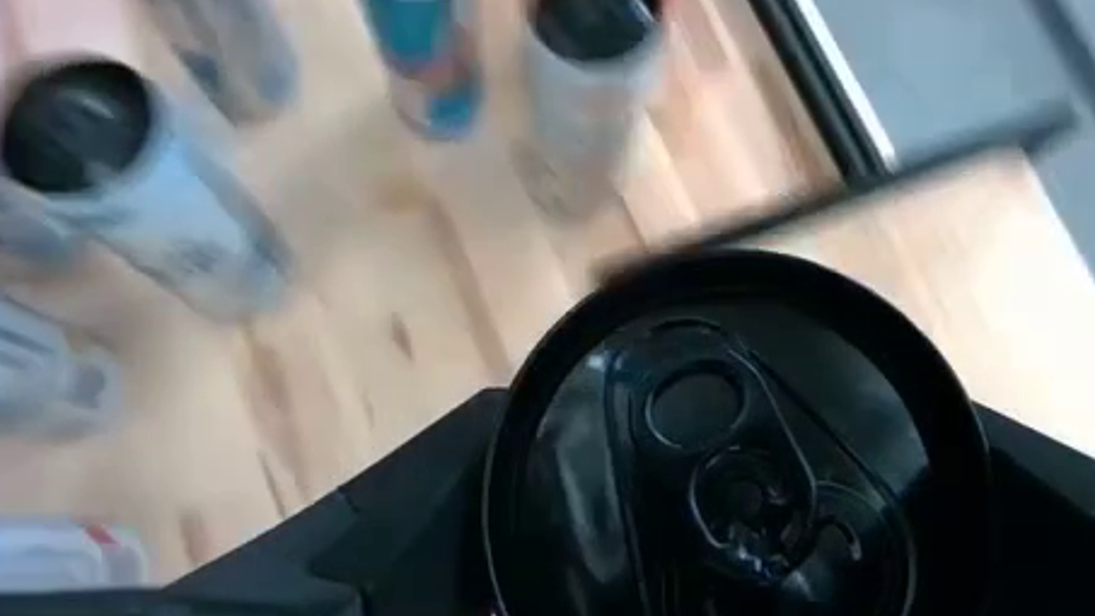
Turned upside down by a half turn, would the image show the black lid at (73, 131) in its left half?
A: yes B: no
B
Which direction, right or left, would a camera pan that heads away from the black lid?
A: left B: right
B
